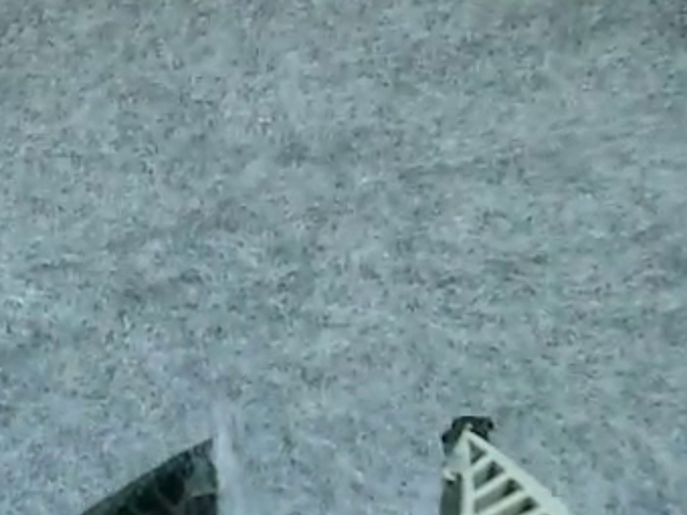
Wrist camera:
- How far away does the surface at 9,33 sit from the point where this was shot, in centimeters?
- ~22.3 centimeters.
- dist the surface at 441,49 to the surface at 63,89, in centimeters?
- ~8.8 centimeters.
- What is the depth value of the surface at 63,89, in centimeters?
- ~21.5 centimeters.
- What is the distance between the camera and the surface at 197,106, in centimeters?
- ~21.0 centimeters.
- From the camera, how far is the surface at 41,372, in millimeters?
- ~184 millimeters.
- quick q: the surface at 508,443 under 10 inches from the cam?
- Yep.
